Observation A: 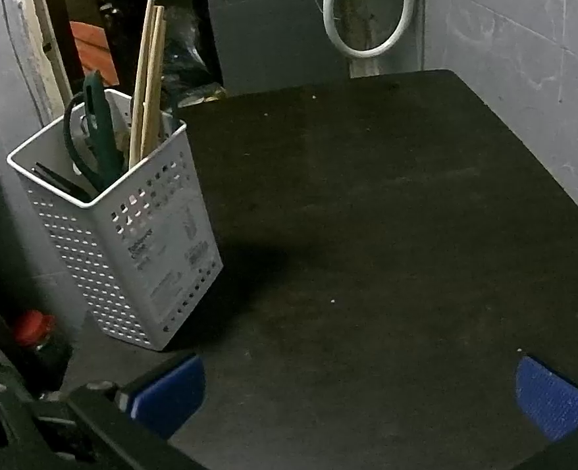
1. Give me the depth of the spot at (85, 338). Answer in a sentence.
The distance from the camera to the spot at (85, 338) is 41.5 cm.
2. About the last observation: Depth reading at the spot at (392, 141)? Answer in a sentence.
The spot at (392, 141) is at a depth of 59.7 cm.
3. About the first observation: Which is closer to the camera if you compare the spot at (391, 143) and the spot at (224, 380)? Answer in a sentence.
Of the spot at (391, 143) and the spot at (224, 380), nearest the camera position is the spot at (224, 380).
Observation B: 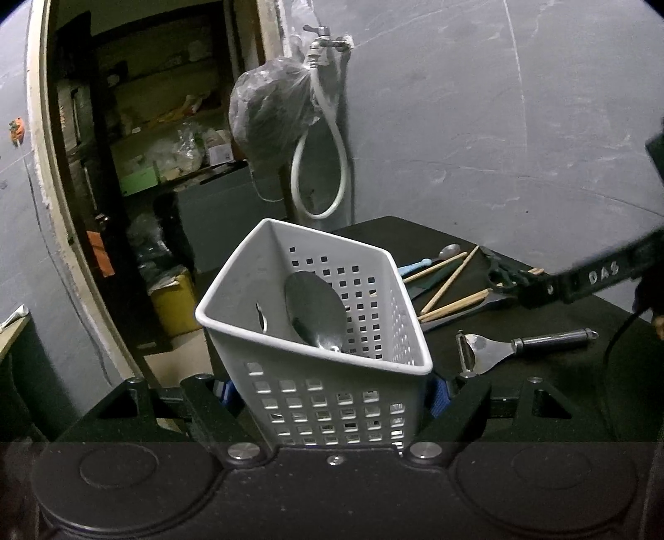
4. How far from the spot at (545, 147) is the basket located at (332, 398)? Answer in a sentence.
Measured in 3D, the distance from the basket located at (332, 398) to the spot at (545, 147) is 47.0 cm.
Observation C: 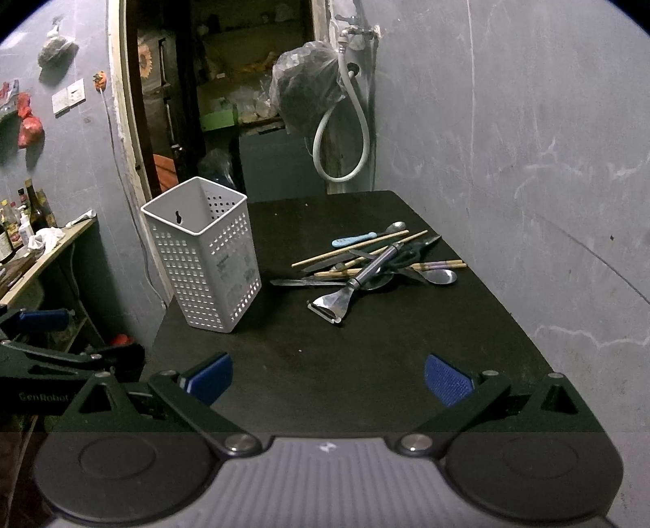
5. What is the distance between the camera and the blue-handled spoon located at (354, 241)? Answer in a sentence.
The blue-handled spoon located at (354, 241) appears at a camera distance of 56.0 cm.
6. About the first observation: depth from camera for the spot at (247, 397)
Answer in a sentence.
In camera coordinates, the spot at (247, 397) has a depth of 33.3 cm.
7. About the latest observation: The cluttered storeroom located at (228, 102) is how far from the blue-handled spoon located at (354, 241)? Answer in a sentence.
The blue-handled spoon located at (354, 241) and the cluttered storeroom located at (228, 102) sit about 198.0 cm from each other.
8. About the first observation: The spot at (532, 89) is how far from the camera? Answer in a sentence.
The camera sees the spot at (532, 89) at a depth of 48.9 cm.
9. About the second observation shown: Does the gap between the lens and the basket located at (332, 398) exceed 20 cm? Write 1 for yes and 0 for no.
0
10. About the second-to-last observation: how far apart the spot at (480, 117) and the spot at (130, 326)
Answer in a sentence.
Measured point to point, the spot at (480, 117) and the spot at (130, 326) are 187.4 cm apart.
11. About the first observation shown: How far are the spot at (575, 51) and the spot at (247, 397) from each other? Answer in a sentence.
Going straight from the spot at (575, 51) to the spot at (247, 397) covers 41.1 cm.
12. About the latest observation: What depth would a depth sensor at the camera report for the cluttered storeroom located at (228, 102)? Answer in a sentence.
Relative to the camera, the cluttered storeroom located at (228, 102) sits at a depth of 185.3 cm.
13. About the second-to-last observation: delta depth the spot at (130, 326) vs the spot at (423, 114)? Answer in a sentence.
The spot at (130, 326) is more remote from the camera than the spot at (423, 114) by 95.7 cm.
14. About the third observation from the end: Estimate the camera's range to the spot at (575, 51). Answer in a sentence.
The picture puts the spot at (575, 51) at a depth of 37.6 cm.
